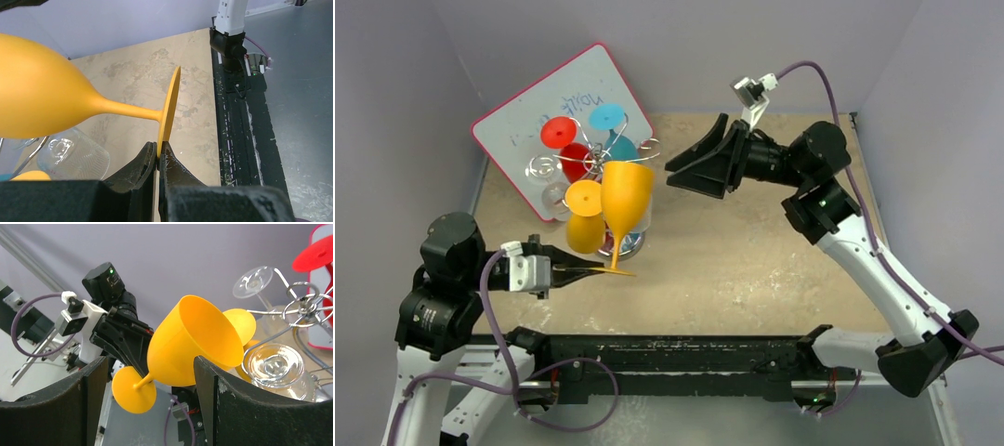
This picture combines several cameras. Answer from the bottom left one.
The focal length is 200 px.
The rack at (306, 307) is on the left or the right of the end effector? right
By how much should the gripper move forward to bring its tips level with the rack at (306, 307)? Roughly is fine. 110 millimetres
